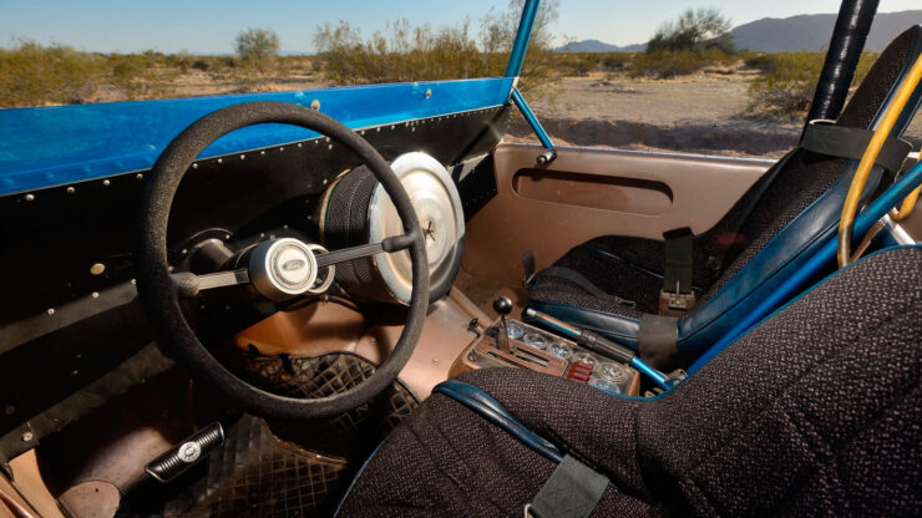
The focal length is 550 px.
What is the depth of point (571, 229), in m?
1.485
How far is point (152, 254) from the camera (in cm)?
60.5
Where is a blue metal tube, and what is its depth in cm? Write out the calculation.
Pixel: (531, 118)
Edges: (512, 89), (551, 148)
Size in pixels = sqrt((551 - 512)**2 + (148 - 89)**2) = 71 px
Actual size ~ 19.3 cm
Depth = focal length * actual size / size in pixels = 550 * 19.3 / 71 = 149.5 cm
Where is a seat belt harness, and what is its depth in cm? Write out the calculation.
Pixel: (677, 274)
Edges: (674, 315), (679, 228)
Size in pixels = sqrt((679 - 674)**2 + (315 - 228)**2) = 87 px
Actual size ~ 18.0 cm
Depth = focal length * actual size / size in pixels = 550 * 18.0 / 87 = 113.8 cm
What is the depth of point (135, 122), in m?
0.757
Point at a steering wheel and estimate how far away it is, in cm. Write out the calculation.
Pixel: (266, 262)
Edges: (168, 147), (378, 391)
Size in pixels = sqrt((378 - 168)**2 + (391 - 147)**2) = 322 px
Actual size ~ 38.0 cm
Depth = focal length * actual size / size in pixels = 550 * 38.0 / 322 = 64.9 cm
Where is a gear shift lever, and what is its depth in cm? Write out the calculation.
Pixel: (503, 331)
Edges: (501, 296), (506, 351)
Size in pixels = sqrt((506 - 501)**2 + (351 - 296)**2) = 55 px
Actual size ~ 9.8 cm
Depth = focal length * actual size / size in pixels = 550 * 9.8 / 55 = 98.0 cm
